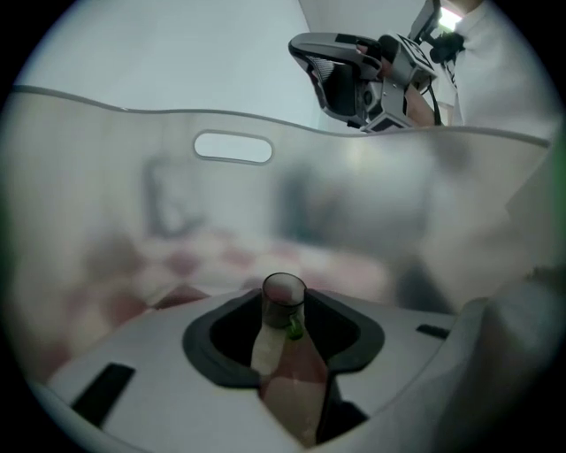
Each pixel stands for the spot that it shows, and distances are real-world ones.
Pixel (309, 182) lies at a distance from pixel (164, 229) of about 185 millimeters.
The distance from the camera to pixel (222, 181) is 135 millimeters.
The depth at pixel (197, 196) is 133 millimeters.
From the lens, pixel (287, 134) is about 135 millimeters away.
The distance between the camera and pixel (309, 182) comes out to 158 millimeters.
